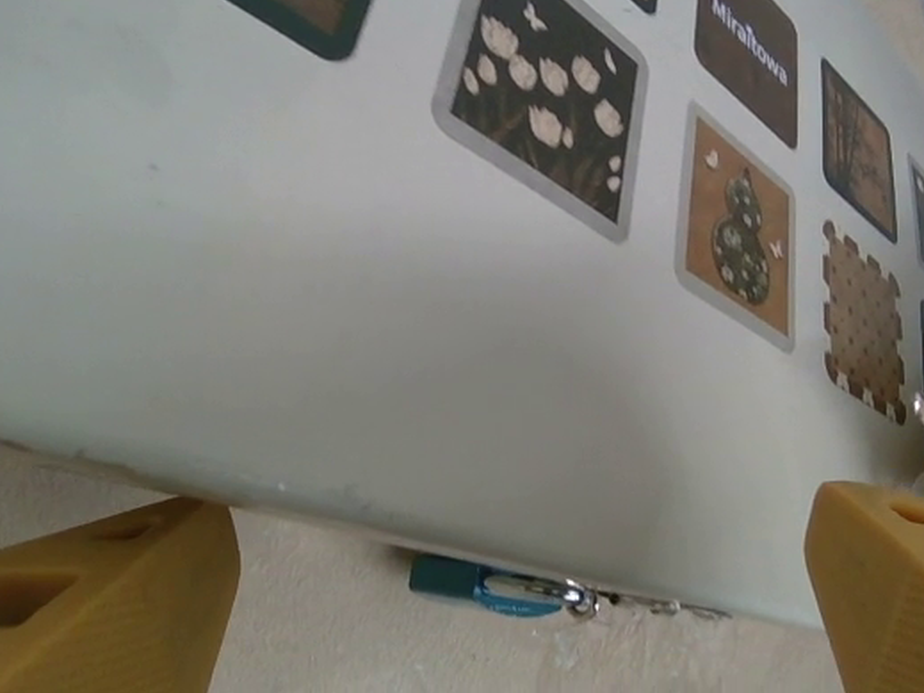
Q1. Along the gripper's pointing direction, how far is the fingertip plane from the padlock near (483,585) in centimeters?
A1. Approximately 3.7 centimeters.

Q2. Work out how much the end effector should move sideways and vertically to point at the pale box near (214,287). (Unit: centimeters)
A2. 2.9 centimeters to the left, 4.1 centimeters up.

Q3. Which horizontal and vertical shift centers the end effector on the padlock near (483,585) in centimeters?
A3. 0.7 centimeters to the left, 5.9 centimeters down.

